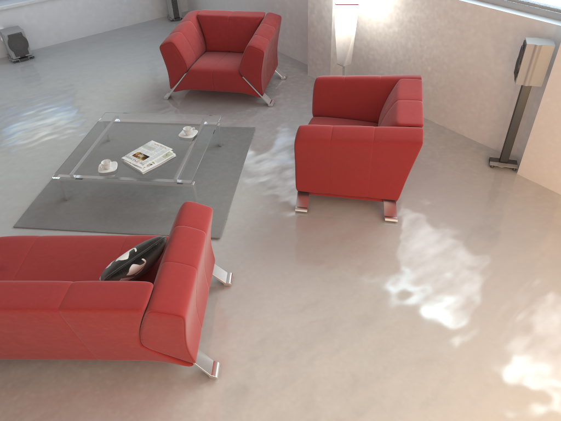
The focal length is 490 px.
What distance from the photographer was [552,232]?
366 cm

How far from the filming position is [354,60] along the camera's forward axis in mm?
5520

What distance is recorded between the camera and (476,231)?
3.69 metres

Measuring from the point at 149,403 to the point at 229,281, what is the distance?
0.94 metres

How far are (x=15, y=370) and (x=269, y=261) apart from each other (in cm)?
172

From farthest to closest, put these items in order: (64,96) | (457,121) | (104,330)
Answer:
(64,96) → (457,121) → (104,330)

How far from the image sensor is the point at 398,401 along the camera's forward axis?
2.65 meters

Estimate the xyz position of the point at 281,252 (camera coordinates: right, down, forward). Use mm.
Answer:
(6, 313, 3580)

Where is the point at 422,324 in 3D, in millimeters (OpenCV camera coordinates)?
(887, 712, 3044)

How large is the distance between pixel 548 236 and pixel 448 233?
73 cm

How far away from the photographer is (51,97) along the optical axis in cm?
573

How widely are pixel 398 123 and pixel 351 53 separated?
1.86 metres

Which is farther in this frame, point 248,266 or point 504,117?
point 504,117

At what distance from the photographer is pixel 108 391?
2.76 m

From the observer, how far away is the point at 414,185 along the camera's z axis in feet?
13.7

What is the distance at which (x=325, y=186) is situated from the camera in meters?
3.85

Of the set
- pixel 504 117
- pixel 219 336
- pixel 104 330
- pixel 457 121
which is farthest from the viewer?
pixel 457 121

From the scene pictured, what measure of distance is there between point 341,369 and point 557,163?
99.8 inches

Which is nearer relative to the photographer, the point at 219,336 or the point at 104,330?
the point at 104,330

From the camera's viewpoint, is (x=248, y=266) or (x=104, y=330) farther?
(x=248, y=266)

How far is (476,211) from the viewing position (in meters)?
3.87

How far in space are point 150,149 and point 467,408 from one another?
9.98ft

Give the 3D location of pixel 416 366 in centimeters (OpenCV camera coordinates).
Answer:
(79, 90, 282)
